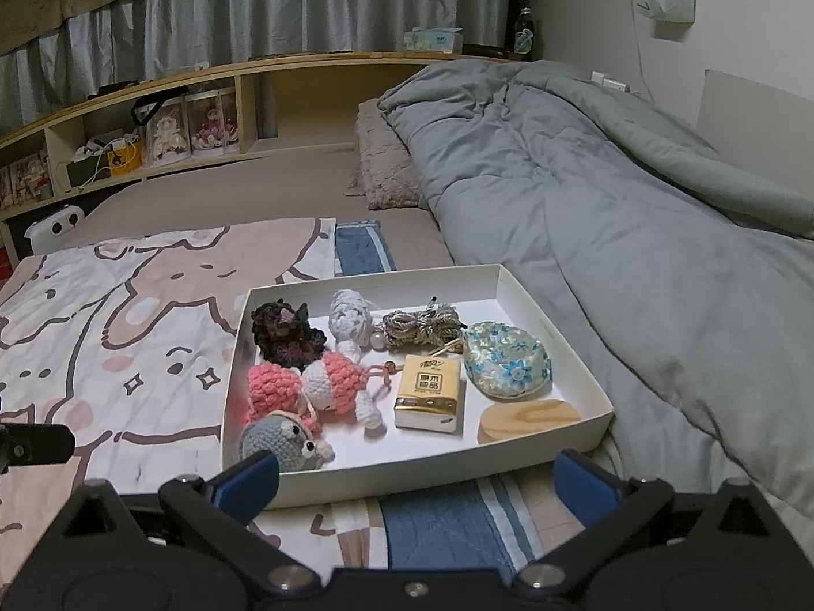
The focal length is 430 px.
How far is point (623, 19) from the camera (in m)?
0.823
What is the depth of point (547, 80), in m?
0.805
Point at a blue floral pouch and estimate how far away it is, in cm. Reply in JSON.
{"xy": [508, 365], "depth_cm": 40.3}
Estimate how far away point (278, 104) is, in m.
1.252
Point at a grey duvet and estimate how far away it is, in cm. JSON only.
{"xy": [713, 297], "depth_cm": 31.6}
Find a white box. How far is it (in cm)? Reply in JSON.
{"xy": [405, 471], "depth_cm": 30.4}
